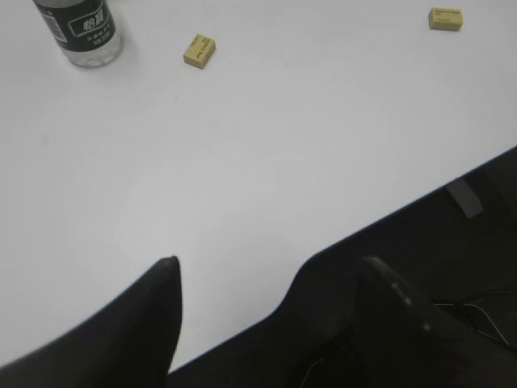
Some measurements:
- Tell me the horizontal and vertical moves to align the end effector with the yellow eraser located at column 202, row 48.
A) left 62 millimeters, up 55 millimeters
B) right 62 millimeters, down 55 millimeters
C) left 62 millimeters, down 55 millimeters
D) right 62 millimeters, up 55 millimeters
- A
